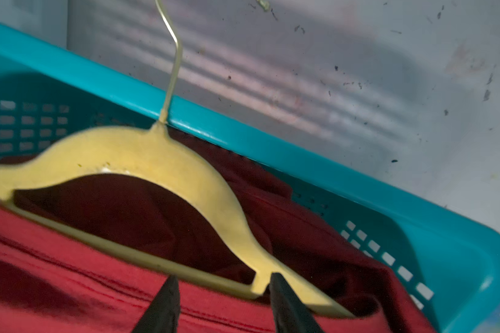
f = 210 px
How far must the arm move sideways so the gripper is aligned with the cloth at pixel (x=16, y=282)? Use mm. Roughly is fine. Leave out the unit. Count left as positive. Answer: 114
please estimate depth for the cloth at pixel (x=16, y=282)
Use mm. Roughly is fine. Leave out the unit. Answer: 114
